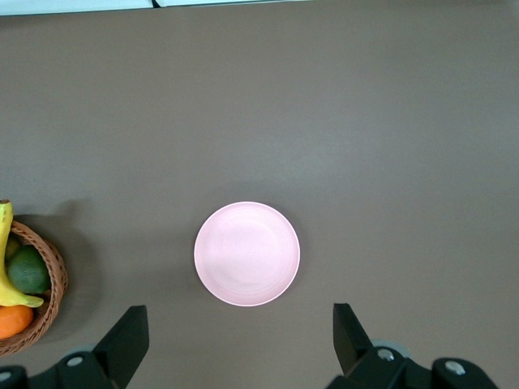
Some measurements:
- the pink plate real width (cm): 19.6
